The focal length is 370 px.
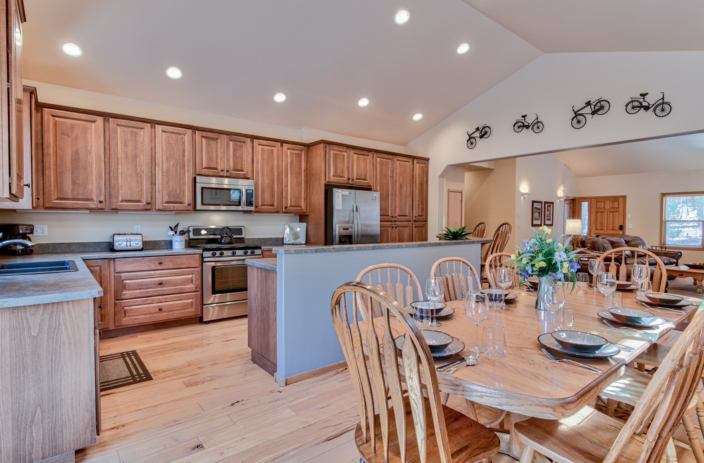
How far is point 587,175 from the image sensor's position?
10.9m

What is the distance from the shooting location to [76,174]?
3631mm

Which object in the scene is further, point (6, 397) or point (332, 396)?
point (332, 396)

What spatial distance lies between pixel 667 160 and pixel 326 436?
10992 mm

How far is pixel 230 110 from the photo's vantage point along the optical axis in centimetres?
469

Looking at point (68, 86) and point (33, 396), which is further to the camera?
point (68, 86)

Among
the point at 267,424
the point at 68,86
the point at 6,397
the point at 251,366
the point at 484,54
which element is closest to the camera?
the point at 6,397

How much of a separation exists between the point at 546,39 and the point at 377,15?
206 cm

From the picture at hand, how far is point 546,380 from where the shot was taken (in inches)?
42.2

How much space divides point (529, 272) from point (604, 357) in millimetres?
594

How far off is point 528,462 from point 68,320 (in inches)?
77.2

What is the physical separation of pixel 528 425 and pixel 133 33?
407cm

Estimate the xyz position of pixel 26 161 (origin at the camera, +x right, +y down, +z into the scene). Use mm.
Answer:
(-2789, -602, 3251)

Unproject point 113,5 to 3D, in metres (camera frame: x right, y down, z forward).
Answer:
(-1.92, -1.82, 3.03)

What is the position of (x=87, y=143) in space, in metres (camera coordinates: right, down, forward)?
(-2.56, -0.85, 3.67)

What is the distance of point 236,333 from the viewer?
380cm

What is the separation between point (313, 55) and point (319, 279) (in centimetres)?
260

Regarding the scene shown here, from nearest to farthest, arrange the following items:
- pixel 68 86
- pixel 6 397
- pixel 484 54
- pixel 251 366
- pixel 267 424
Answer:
pixel 6 397 → pixel 267 424 → pixel 251 366 → pixel 68 86 → pixel 484 54

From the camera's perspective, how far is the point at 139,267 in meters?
3.73

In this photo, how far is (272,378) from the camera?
2.69 metres

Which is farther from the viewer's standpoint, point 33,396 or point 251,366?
point 251,366

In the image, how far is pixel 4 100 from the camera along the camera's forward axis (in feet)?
5.14

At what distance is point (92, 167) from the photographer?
3.70m
